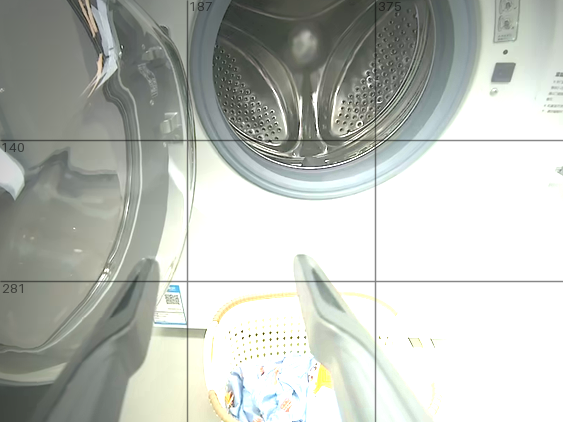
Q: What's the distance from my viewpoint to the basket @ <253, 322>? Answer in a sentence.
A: It's 581 mm away.
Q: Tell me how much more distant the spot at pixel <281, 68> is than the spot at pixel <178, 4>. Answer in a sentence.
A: My estimate is 302 mm.
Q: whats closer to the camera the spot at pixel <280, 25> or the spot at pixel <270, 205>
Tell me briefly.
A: The spot at pixel <270, 205>, by the look of it.
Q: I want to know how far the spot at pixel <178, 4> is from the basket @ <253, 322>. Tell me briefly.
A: Close to 473 mm.
